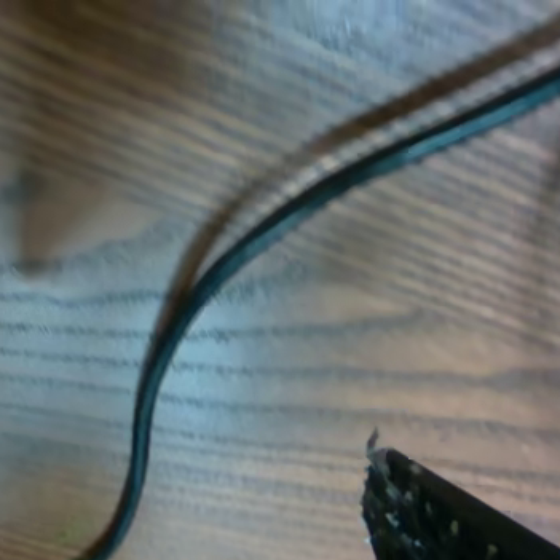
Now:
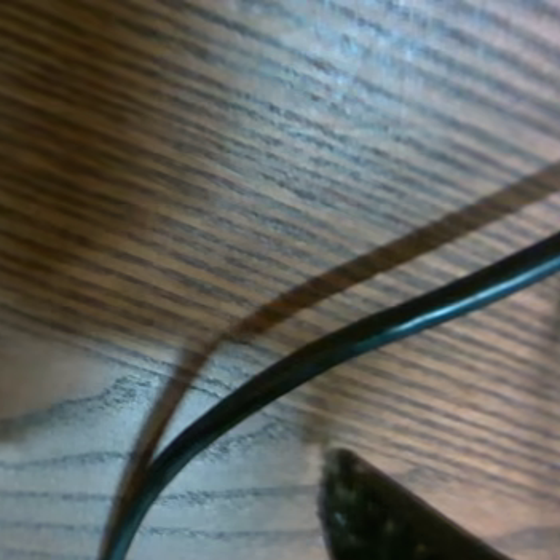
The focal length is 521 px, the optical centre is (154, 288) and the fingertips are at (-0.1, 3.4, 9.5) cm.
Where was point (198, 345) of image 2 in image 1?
[229, 190]
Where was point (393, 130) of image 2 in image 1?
out of view
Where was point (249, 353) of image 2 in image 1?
[275, 199]
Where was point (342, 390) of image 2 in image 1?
[356, 234]
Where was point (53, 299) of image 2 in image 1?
[103, 146]
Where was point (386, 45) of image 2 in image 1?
out of view
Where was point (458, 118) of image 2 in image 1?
out of view
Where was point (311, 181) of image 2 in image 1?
[337, 31]
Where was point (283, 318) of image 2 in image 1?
[306, 164]
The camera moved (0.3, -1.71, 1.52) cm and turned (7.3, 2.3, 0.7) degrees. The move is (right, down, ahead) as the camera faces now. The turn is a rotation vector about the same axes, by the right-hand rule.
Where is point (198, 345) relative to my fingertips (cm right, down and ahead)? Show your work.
Same point in image 1: (229, 190)
Lens distortion: small
With the camera's turn undone = (229, 190) rotated by (-7.3, -2.3, -0.7) degrees = (206, 257)
Shift in y = 257 - 345 = -88 px
Pixels from centre = 257 - 288 = -31 px
Depth = (focal length * move down - pixels from centre * move ahead) / shift = (521 * (-1.71) - (-31) * 1.52) / (-88) = (-890.91 - (-47.12)) / (-88) = -843.79 / (-88) = 9.6 cm
Right of the camera = (x - centre x) * depth / focal length = (198 - 154) * 9.6 / 521 = 0.8 cm
Down from the camera = (y - centre y) * depth / focal length = (345 - 288) * 9.6 / 521 = 1.1 cm
From the fingertips = (right, down, depth) - fingertips = (0.8, 1.1, 9.6) - (-0.1, 3.4, 9.5) = (0.9, -2.3, 0.1) cm
Between the fingers? no
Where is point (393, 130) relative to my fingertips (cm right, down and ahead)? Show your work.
Same point in image 1: out of view, so can't triangulate
Depth by eye ≈ 8.1 cm
Right of the camera = (x - centre x) * depth / focal length = (393 - 154) * 8.1 / 521 = 3.7 cm
Down from the camera = (y - centre y) * depth / focal length = (130 - 288) * 8.1 / 521 = -2.5 cm
From the fingertips = (right, down, depth) - fingertips = (3.7, -2.5, 8.1) - (-0.1, 3.4, 9.5) = (3.8, -5.9, -1.4) cm
Between the fingers? no
